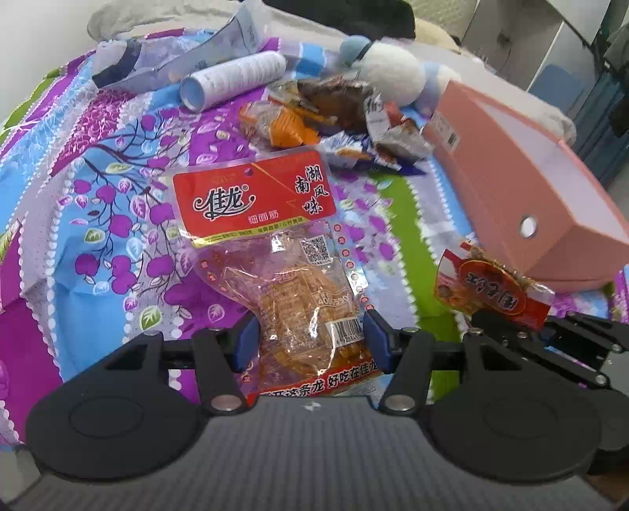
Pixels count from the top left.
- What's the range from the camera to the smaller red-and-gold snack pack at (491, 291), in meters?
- 0.167 m, roughly.
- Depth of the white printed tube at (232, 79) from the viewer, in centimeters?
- That's 35.2 cm.
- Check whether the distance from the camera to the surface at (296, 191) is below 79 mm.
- No.
